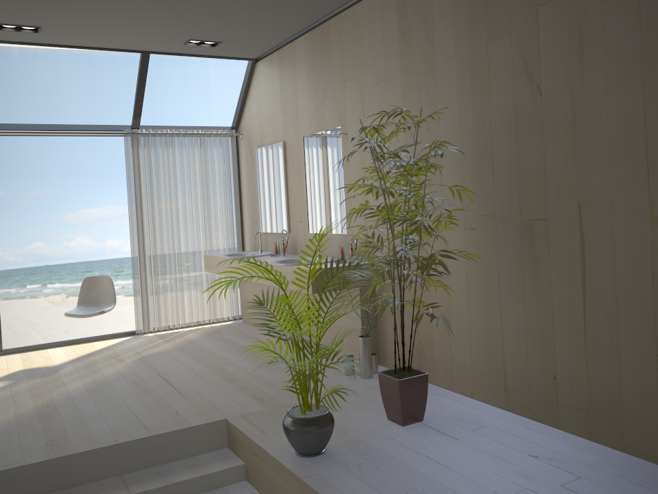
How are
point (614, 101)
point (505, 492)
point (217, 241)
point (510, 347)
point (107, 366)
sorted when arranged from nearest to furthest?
1. point (505, 492)
2. point (614, 101)
3. point (510, 347)
4. point (107, 366)
5. point (217, 241)

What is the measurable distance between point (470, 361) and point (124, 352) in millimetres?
3227

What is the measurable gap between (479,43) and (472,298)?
1491 millimetres

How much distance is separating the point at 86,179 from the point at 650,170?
49.1ft

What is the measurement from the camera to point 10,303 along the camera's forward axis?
14.9m

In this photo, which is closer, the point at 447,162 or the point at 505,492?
the point at 505,492

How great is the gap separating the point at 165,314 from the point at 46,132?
2.14 m

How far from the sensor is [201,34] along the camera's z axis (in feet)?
17.0

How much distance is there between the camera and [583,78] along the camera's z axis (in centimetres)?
289

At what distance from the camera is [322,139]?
512 cm

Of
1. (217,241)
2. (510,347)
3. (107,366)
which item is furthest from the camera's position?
(217,241)

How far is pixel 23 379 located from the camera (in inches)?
188

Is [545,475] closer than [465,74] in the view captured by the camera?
Yes

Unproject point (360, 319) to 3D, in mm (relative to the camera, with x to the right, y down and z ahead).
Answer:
(232, 533, 4572)

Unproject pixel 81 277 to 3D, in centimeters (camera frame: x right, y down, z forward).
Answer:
(-633, 78, 1556)

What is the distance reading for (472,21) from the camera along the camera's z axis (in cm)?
348

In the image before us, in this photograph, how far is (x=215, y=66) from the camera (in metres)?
16.3

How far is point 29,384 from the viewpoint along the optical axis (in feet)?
15.2

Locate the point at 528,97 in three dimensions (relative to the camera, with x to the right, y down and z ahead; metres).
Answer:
(1.05, -0.78, 3.18)

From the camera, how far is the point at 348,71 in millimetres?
4667

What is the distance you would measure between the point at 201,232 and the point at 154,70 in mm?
10877

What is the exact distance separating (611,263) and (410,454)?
1.31 m

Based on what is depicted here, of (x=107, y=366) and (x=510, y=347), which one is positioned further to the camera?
(x=107, y=366)
